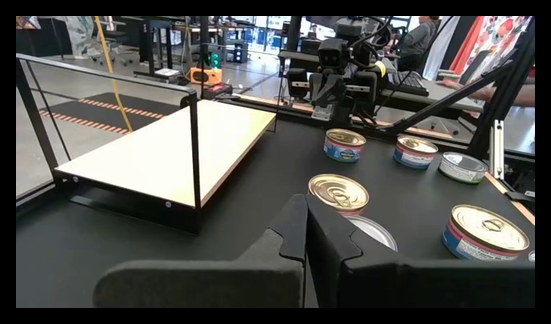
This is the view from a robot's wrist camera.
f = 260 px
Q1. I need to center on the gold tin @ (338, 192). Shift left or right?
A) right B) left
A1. A)

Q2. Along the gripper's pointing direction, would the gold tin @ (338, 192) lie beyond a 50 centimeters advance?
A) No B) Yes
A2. A)

